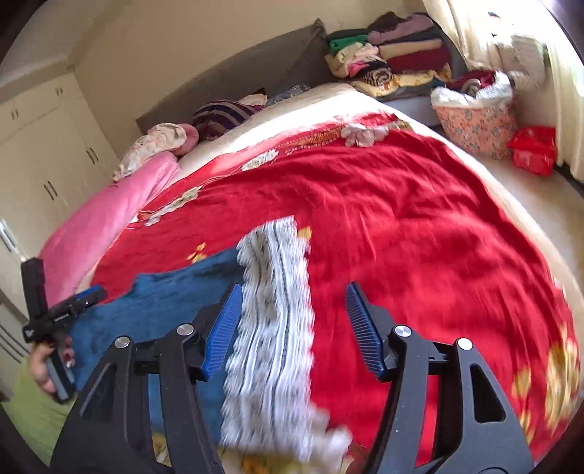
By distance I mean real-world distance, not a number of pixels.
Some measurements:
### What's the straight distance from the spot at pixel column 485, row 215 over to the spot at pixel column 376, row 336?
19.0 centimetres

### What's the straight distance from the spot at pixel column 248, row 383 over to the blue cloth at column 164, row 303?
16.6 centimetres

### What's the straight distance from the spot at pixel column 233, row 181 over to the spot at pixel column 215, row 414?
42.4 centimetres

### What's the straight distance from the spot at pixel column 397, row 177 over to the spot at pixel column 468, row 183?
9.0 centimetres

